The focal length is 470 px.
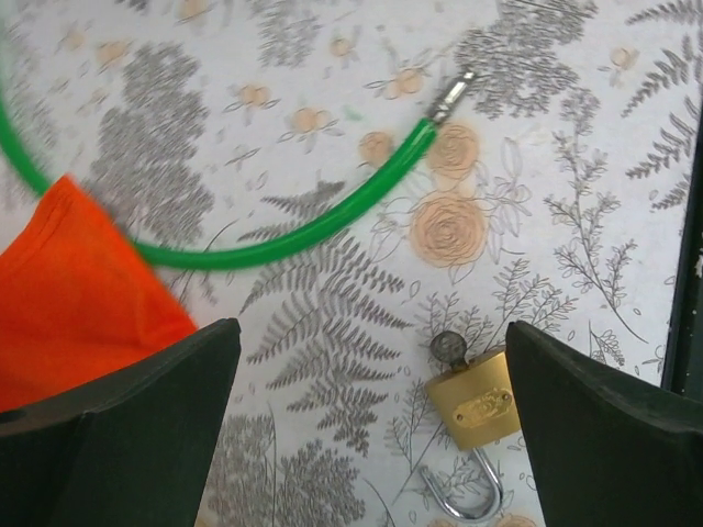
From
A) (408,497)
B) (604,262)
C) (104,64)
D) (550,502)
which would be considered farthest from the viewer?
(104,64)

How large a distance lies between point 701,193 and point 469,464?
0.18 meters

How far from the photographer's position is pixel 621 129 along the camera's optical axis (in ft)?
0.72

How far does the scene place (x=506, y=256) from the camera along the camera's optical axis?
0.790 feet

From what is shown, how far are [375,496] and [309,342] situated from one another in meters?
0.10

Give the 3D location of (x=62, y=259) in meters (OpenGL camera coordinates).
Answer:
(-0.181, 0.002, -0.306)

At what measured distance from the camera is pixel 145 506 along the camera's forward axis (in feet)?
0.30

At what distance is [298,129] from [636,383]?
218mm

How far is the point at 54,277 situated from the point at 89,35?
5.91 inches

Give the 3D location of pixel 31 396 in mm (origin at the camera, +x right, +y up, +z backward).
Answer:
(-182, -76, -277)

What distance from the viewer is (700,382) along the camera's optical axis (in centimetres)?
22.0

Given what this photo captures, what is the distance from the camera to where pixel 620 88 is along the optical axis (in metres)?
0.22

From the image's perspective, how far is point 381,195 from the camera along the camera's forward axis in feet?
0.83

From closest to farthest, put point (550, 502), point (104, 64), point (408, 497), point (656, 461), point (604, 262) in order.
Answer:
point (656, 461)
point (550, 502)
point (604, 262)
point (408, 497)
point (104, 64)

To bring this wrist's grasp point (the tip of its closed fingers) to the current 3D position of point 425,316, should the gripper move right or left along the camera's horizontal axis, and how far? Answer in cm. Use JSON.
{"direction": "right", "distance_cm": 3.3}

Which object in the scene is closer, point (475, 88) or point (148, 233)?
point (475, 88)

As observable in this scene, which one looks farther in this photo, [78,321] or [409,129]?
[78,321]

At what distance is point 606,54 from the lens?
22.0 cm

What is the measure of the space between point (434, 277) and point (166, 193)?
16.7cm

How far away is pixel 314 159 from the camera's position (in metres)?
0.26

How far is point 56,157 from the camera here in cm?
30.9

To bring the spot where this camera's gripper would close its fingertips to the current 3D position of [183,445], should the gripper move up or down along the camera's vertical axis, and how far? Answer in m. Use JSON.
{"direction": "down", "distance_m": 0.021}

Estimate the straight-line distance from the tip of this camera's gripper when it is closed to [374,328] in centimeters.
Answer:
11.5

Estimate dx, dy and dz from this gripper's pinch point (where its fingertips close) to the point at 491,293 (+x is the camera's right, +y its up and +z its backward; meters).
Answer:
(0.067, 0.004, -0.096)

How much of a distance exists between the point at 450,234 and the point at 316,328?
3.65 inches

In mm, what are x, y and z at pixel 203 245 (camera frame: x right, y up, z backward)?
(-87, 11, -287)
